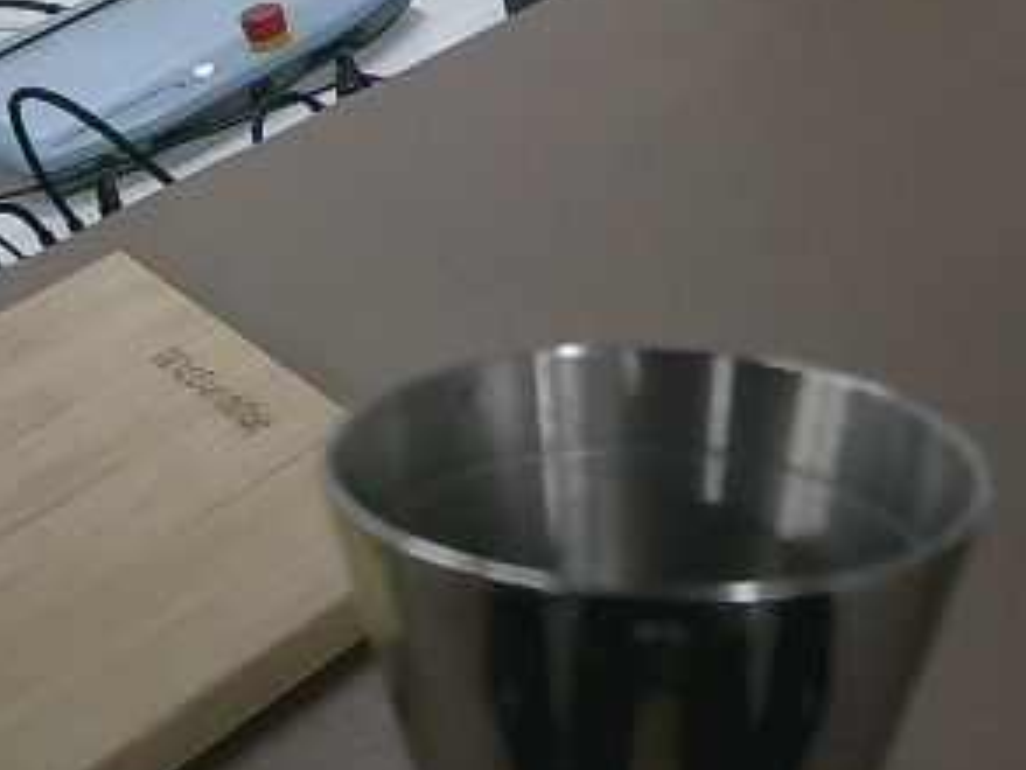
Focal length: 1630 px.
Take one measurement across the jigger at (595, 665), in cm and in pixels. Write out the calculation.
Physical size ≈ 3.8 cm
Edges: (379, 665), (919, 665)
Size in the image = 919 − 379 = 540 px
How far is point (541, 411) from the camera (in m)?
0.14
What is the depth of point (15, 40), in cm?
113.8
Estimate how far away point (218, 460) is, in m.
0.51
